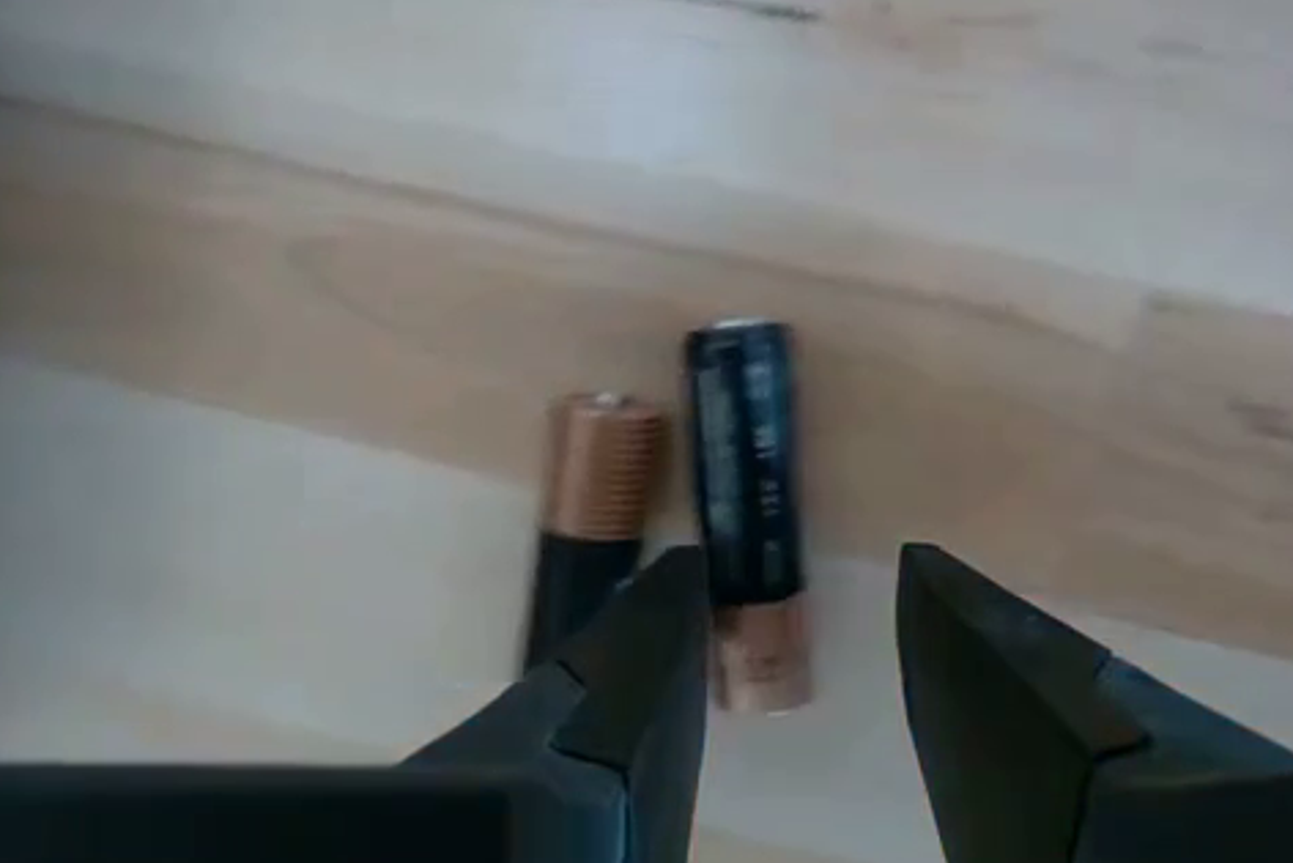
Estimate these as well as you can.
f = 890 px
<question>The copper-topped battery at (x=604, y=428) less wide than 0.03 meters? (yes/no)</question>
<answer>yes</answer>
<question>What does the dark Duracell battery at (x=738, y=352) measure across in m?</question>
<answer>approximately 0.012 meters</answer>
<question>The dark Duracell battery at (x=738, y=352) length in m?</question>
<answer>approximately 0.050 meters</answer>
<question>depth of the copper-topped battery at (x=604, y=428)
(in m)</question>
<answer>approximately 0.109 meters</answer>
